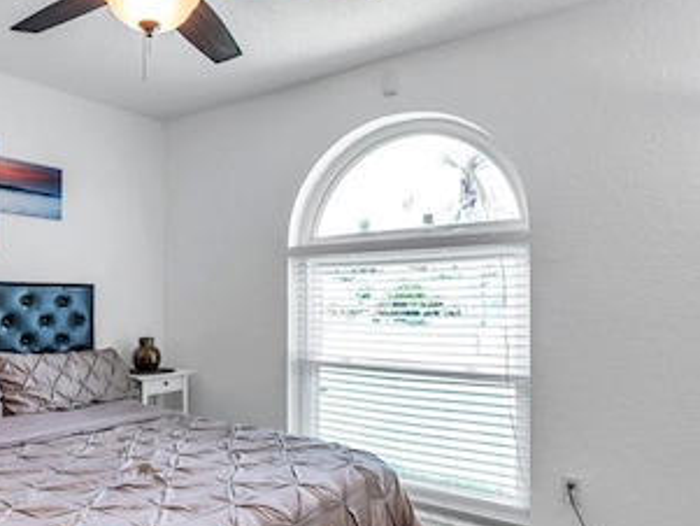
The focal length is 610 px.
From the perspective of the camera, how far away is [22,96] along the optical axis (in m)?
3.15

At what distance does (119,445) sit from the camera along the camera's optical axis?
2201 mm

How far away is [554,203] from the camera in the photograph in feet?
9.31

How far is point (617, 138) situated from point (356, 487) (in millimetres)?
1752

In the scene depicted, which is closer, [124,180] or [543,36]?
[543,36]

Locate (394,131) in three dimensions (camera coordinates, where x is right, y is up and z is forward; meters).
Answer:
(0.20, 0.69, 3.36)

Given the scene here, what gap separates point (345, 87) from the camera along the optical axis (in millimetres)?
3349

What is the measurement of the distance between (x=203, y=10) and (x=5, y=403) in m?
2.00

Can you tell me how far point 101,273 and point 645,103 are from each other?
2.91 meters

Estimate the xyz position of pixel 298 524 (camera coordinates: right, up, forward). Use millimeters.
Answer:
(-159, -765, 1738)

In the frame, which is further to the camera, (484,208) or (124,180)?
(124,180)

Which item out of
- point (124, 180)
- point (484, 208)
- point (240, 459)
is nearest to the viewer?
point (240, 459)

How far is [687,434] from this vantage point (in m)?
2.54

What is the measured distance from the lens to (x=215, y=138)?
3.82 m

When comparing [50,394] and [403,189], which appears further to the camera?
[403,189]

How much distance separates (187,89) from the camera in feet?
11.3

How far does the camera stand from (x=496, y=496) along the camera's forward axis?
297cm

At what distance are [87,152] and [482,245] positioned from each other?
234 cm

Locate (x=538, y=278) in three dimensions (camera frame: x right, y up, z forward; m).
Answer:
(0.78, -0.08, 2.86)

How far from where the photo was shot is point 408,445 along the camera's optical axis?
3211 millimetres

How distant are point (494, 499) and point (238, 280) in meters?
1.81

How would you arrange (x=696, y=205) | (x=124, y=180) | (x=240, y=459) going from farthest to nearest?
(x=124, y=180) → (x=696, y=205) → (x=240, y=459)

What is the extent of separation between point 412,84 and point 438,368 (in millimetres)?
1408
